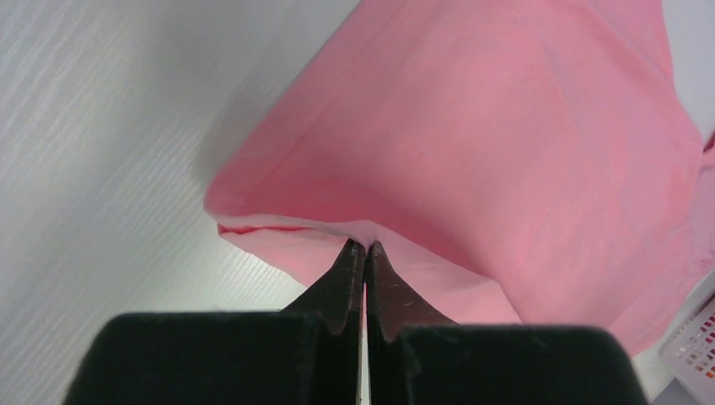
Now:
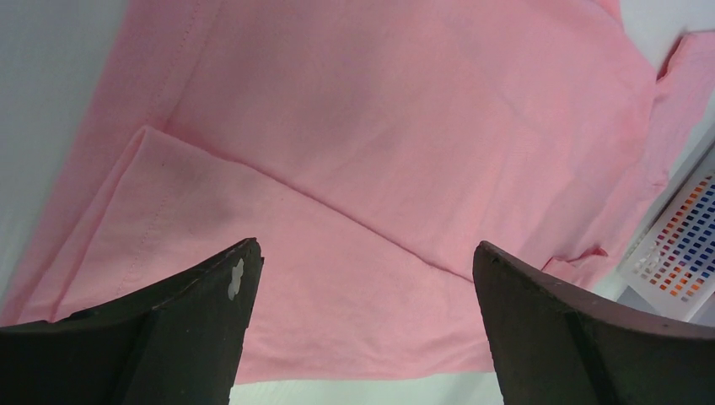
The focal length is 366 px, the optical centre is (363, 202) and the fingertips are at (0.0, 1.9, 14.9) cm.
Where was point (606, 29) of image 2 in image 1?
[661, 88]
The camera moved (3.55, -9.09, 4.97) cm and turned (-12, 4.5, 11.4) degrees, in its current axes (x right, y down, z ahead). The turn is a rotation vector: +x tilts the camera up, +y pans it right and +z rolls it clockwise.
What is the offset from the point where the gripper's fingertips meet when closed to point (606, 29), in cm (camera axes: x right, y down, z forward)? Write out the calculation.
Same point in image 1: (661, 88)
Lens distortion: small
With the camera's turn undone = (661, 88) rotated by (12, -4.5, -11.4) degrees = (608, -52)
Shift in y = -52 - 29 = -81 px
Pixels from centre = -52 - 202 = -254 px
Depth = (focal length · move down - pixels from centre · move ahead) / shift = (366 · (-9.09) - (-254) · 4.97) / (-81) = (-3326.94 - (-1262.38)) / (-81) = -2064.56 / (-81) = 25.5 cm
Right of the camera ≈ 17.2 cm
Down from the camera ≈ -12.3 cm
From the fingertips = (right, down, depth) - fingertips = (17.2, -12.3, 25.5) - (0.0, 1.9, 14.9) = (17.2, -14.2, 10.6) cm
Between the fingers? no
